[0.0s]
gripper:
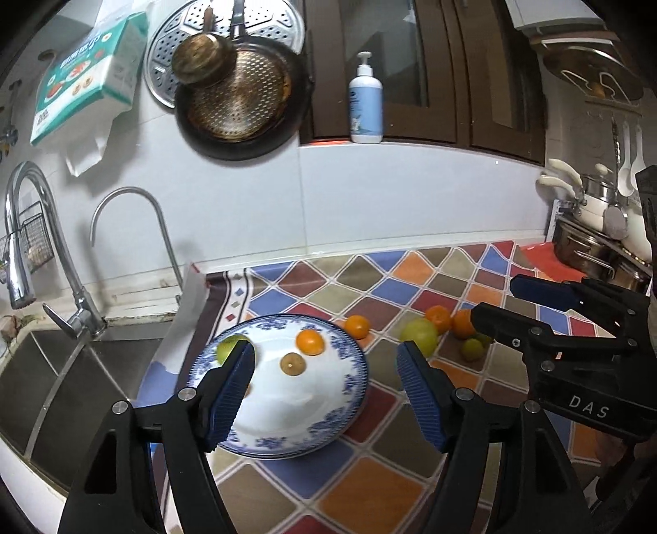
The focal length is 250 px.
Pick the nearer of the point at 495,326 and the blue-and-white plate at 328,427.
the point at 495,326
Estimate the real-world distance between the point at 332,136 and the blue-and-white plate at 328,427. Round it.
49 cm
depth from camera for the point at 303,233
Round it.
47 cm
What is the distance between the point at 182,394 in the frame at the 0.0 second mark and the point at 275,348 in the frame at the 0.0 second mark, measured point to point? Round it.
26 cm
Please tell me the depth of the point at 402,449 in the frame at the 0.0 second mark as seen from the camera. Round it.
19 cm
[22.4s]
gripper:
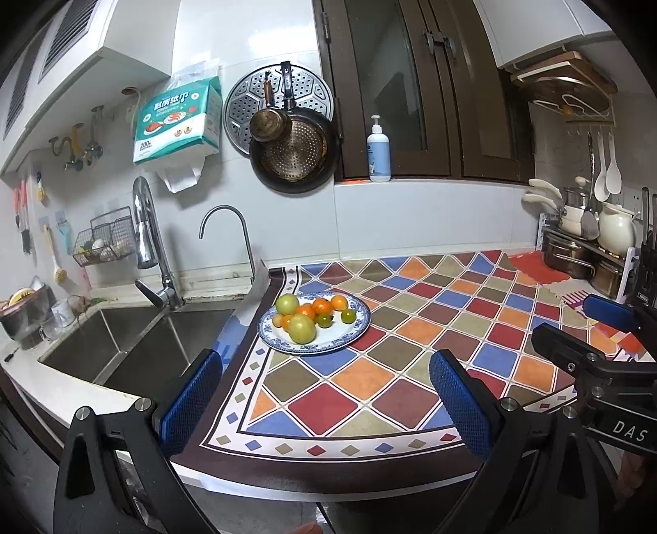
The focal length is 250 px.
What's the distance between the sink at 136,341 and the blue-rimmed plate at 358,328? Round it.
56 cm
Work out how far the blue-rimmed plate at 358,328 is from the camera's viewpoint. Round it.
44 cm
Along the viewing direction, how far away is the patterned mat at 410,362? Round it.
36 cm
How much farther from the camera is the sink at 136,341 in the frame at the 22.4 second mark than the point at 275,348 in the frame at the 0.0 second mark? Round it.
18 cm
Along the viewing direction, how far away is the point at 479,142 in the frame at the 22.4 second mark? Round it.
62 cm
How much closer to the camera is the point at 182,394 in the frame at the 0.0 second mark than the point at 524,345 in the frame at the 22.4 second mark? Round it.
26 cm
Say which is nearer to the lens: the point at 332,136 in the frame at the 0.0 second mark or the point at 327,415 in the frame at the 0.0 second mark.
the point at 327,415 in the frame at the 0.0 second mark
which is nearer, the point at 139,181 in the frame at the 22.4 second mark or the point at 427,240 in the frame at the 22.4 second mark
the point at 139,181 in the frame at the 22.4 second mark
